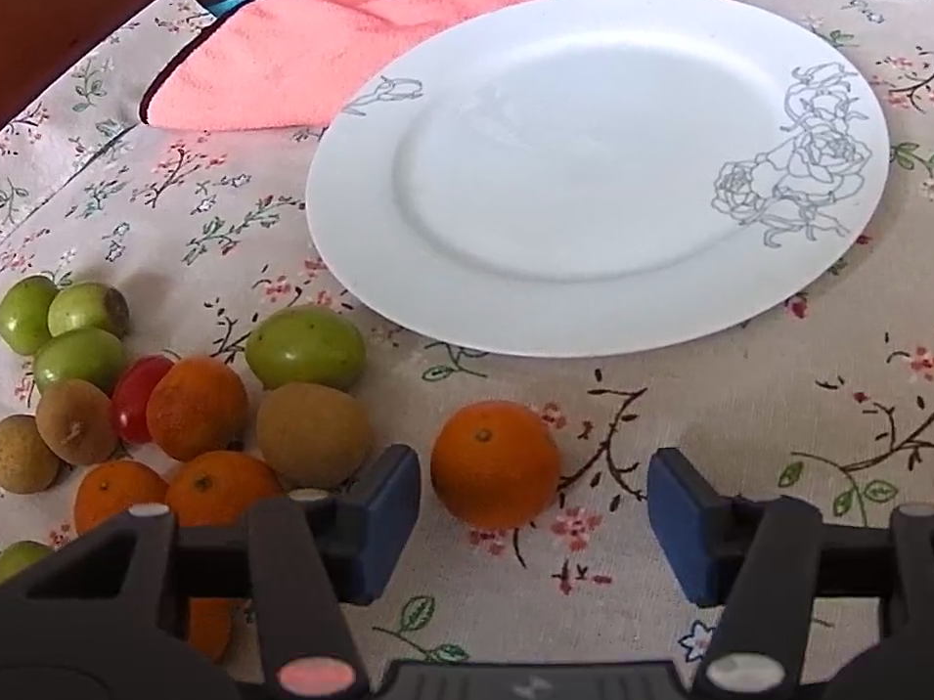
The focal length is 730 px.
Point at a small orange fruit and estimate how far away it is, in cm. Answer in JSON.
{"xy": [493, 453], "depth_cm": 15.7}
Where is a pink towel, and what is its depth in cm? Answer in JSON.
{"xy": [287, 56], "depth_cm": 33.3}
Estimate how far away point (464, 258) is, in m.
0.229
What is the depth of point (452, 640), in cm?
15.2
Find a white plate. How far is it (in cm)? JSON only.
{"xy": [613, 170], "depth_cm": 24.7}
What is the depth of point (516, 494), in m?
0.156
